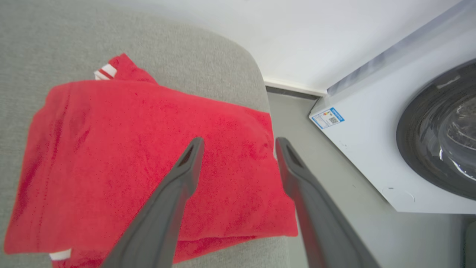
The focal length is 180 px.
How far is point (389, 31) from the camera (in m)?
0.518
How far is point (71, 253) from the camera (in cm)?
11.7
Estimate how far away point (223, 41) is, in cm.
29.2
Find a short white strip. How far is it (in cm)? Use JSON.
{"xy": [59, 255], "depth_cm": 11.5}
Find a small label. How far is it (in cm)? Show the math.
Position in the image: (327, 117)
Edge pixels: (316, 124), (338, 113)
Size in the image = √((338 - 316)² + (124 - 113)²) = 25 px
Physical size ≈ 11.0 cm
Depth = focal length · physical size / size in the image = 180 · 11.0 / 25 = 79.2 cm
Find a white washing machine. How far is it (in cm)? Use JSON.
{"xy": [372, 149], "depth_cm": 78.0}
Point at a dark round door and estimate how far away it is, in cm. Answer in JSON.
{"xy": [438, 137], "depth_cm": 53.7}
